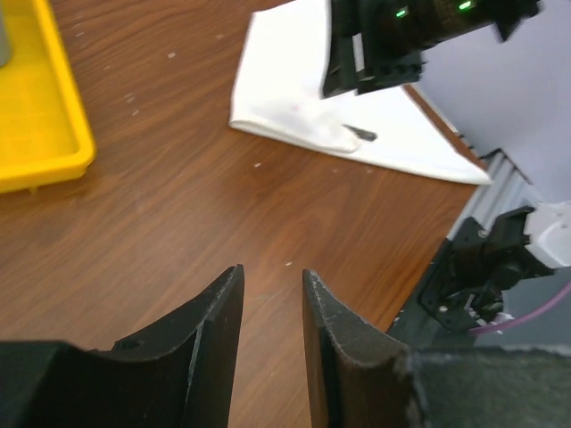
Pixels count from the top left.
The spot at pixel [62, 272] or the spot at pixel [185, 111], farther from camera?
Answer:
The spot at pixel [185, 111] is farther.
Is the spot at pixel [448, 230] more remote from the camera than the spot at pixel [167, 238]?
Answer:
Yes
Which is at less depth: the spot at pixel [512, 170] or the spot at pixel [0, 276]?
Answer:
Looks like the spot at pixel [0, 276].
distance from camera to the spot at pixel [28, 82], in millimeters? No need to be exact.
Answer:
About 394 millimeters from the camera.
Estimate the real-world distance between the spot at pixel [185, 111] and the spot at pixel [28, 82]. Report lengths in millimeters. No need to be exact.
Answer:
About 173 millimeters.
